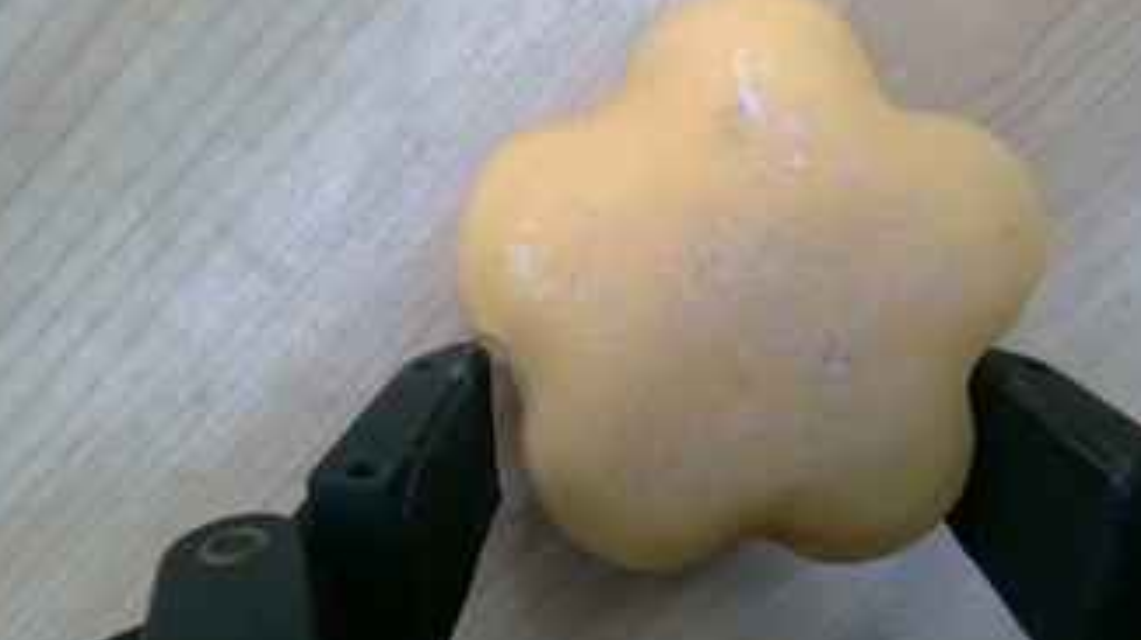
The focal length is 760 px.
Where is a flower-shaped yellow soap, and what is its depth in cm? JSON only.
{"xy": [747, 267], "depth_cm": 7.4}
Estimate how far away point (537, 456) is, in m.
0.079
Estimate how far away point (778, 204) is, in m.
0.074
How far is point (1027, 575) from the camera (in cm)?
7.8
